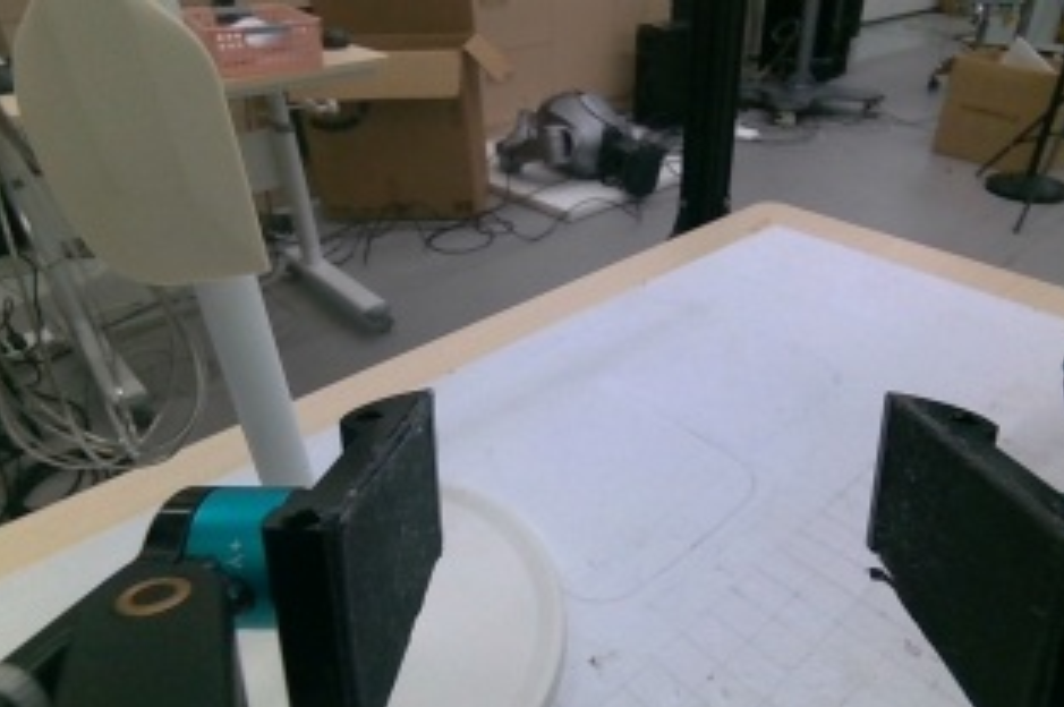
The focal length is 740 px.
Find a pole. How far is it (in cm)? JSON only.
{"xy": [246, 365], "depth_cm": 24.4}
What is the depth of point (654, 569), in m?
0.373
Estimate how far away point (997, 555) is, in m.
0.075
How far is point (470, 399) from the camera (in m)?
0.500
